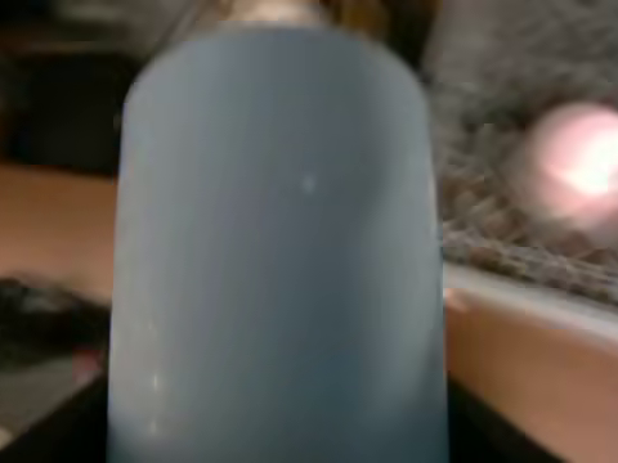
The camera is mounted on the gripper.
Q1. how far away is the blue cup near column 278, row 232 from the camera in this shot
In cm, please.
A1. About 6.6 centimetres.

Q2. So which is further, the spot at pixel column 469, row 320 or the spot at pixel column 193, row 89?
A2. The spot at pixel column 469, row 320.

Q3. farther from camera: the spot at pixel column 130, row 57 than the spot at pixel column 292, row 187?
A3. Yes.

